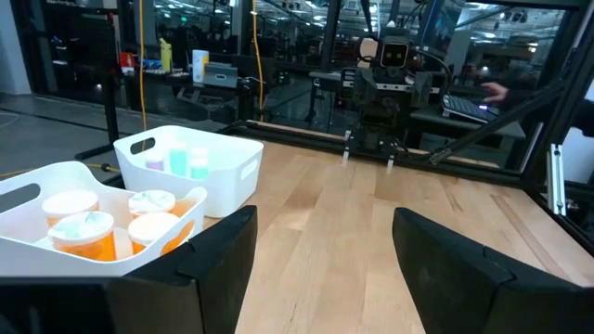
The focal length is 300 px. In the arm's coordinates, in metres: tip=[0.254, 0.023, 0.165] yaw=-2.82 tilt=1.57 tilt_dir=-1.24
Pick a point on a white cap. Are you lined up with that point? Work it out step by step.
White cap: at (151, 225)
Spot straight below the gripper: below the image
Gap right in the image ~ -0.135 m
Gap up in the image ~ 0.148 m
Image right, in the arm's axes = (cos(yaw), sin(yaw)) = (cos(-2.82), sin(-2.82)) = (-0.949, -0.316)
Image up, in the arm's axes = (-sin(yaw), cos(yaw)) = (0.316, -0.949)
Move = gap right * image right + gap up * image up = -0.135 * (-0.949, -0.316) + 0.148 * (0.316, -0.949) = (0.175, -0.098) m
Goal = tip + move = (0.254, 0.023) + (0.175, -0.098) = (0.429, -0.075) m
Distance to move = sqrt(0.175**2 + (-0.098)**2) = 0.201 m
Lined up (within 0.02 m)? 0.201 >= 0.02, so no
